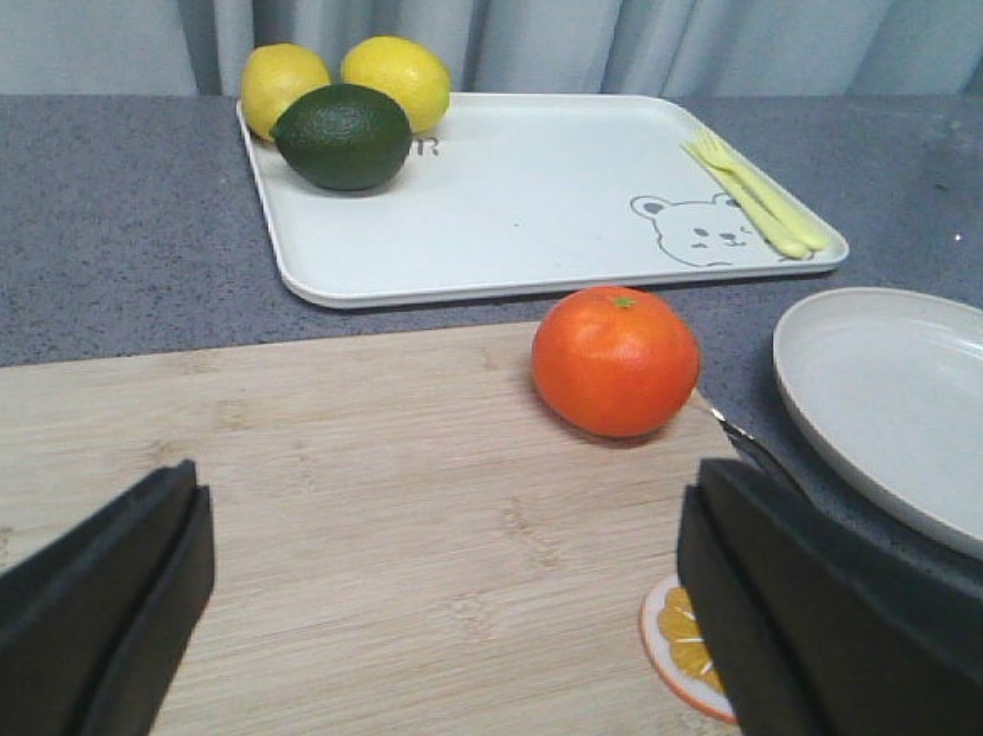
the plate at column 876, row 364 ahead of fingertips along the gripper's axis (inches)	12.9
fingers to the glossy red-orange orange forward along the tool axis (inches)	8.4
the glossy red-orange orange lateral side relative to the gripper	right
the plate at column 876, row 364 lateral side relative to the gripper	right
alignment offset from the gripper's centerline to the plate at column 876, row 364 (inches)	right 9.6 / down 4.4
